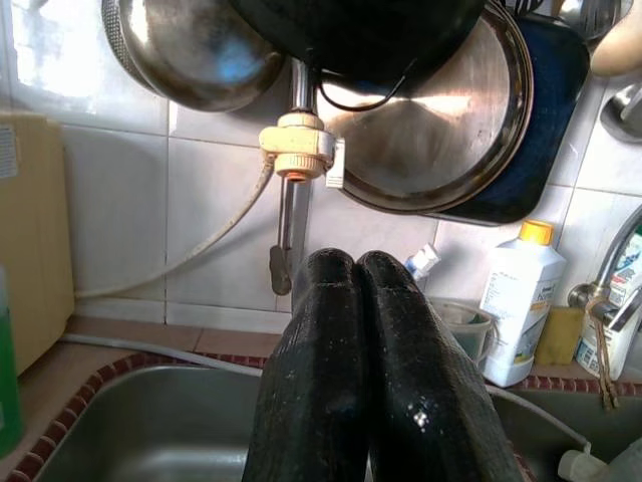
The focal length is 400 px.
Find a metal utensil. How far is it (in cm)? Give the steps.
Pixel: (620, 115)
Endpoints: (620, 90), (620, 140)
Size in pixels = 140 - 90 = 50 px
Actual size ≈ 6.5 cm
Depth = focal length * actual size / size in pixels = 400 * 6.5 / 50 = 52.0 cm
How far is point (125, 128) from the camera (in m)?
0.516
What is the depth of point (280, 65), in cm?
43.1
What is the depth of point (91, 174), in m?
0.528
